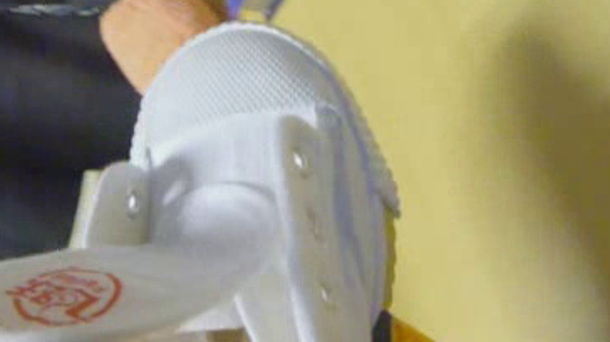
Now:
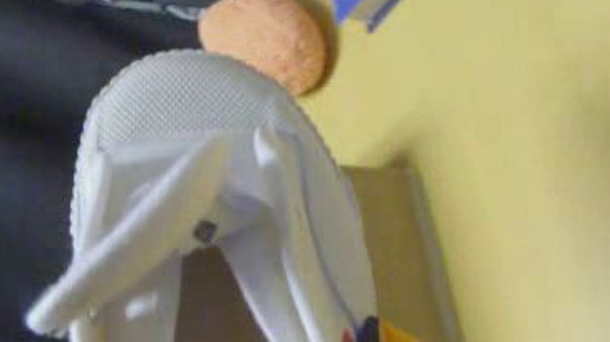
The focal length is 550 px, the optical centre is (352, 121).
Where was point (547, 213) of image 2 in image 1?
[456, 209]
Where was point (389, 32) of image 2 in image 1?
[285, 19]
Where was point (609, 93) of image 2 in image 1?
[511, 73]
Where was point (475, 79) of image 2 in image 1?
[370, 65]
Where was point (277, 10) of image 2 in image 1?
[173, 7]
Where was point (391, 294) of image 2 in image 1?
hidden
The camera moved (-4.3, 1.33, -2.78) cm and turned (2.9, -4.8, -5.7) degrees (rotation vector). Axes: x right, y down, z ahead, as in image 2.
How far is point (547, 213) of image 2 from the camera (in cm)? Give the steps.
In image 1: (456, 209)
Lens distortion: too large to triangulate
Estimated depth ≈ 32.1 cm
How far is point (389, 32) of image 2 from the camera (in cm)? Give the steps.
In image 1: (285, 19)
Lens distortion: too large to triangulate
Estimated depth ≈ 49.4 cm
